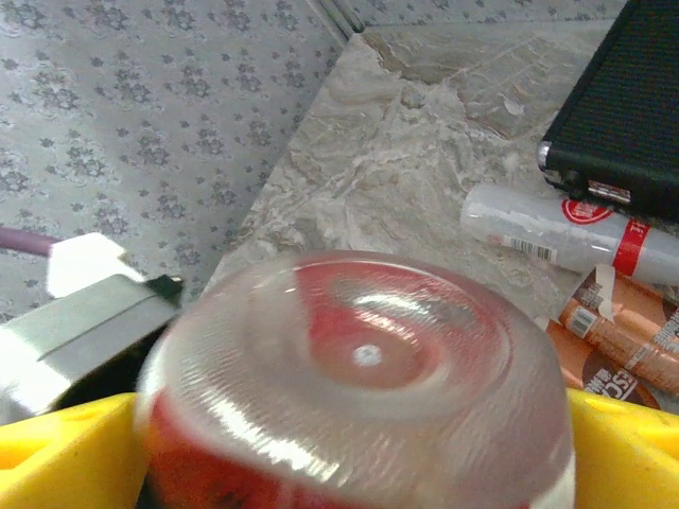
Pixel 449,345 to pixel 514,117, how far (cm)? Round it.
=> 44 cm
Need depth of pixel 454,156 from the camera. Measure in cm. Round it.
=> 48 cm
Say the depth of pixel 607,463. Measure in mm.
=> 70 mm
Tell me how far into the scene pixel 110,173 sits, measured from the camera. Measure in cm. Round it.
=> 56 cm
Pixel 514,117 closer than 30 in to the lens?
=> Yes
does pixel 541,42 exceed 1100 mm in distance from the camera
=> No
